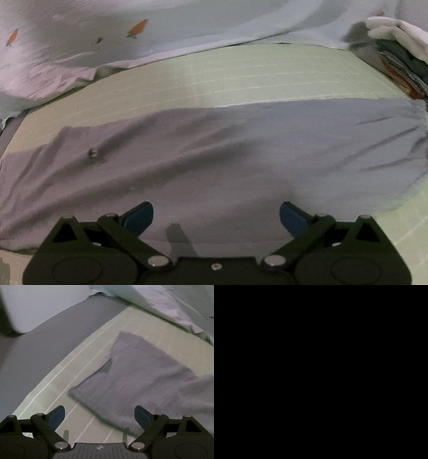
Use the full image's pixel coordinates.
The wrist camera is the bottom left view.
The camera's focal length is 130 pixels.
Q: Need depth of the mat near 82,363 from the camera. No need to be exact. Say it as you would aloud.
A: three hundred one millimetres
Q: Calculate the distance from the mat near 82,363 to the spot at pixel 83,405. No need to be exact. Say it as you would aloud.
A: one hundred three millimetres
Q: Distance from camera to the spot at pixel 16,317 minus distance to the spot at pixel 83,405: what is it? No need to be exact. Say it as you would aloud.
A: forty-nine millimetres
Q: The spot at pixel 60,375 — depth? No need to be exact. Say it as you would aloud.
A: two hundred seventy-two millimetres
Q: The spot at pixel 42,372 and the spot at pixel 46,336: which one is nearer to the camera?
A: the spot at pixel 42,372
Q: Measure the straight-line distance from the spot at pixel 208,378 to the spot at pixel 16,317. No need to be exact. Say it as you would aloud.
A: six hundred eight millimetres
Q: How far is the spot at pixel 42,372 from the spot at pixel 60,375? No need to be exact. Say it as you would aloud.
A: forty-six millimetres
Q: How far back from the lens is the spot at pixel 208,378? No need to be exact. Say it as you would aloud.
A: three hundred thirteen millimetres
